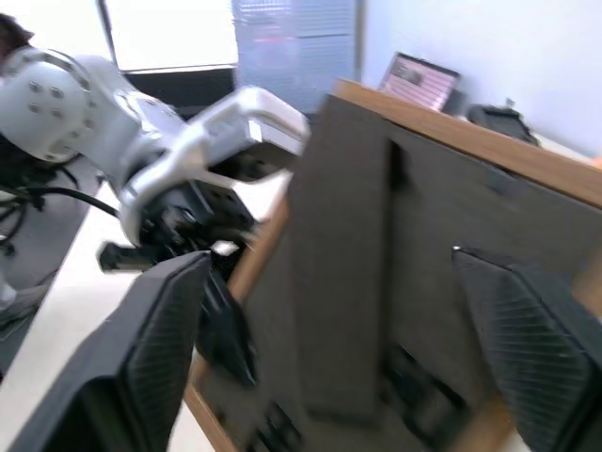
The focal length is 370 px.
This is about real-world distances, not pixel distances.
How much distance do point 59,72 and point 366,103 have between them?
0.599ft

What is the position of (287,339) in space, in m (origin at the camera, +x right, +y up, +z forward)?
(-0.003, -0.045, 0.148)

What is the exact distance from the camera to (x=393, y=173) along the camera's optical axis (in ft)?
0.416

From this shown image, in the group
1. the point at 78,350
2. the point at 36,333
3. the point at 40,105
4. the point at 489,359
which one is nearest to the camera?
the point at 78,350

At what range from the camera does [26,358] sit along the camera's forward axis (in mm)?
313

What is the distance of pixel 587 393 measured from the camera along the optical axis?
0.196 feet

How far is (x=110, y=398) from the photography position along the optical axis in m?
0.058

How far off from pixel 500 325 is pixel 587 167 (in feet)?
0.164

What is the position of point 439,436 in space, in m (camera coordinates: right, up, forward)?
(0.045, -0.065, 0.114)

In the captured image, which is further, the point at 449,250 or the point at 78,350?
the point at 449,250

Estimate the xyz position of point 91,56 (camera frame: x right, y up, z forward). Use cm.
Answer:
(-12.7, 10.5, 22.8)

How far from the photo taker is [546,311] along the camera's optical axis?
0.219 ft

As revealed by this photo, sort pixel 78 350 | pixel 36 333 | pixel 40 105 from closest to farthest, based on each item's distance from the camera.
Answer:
pixel 78 350 → pixel 40 105 → pixel 36 333

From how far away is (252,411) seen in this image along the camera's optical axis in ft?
0.518

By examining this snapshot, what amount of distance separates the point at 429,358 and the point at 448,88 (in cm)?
80.9

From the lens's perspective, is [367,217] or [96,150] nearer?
[367,217]

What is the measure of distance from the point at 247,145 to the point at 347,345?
0.329 ft

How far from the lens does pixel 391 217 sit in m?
0.126

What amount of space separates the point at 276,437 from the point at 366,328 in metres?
0.064

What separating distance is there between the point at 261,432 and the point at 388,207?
10.8 cm

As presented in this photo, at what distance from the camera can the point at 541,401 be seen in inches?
2.68

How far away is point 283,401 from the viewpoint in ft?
0.486

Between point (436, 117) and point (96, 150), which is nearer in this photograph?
point (436, 117)
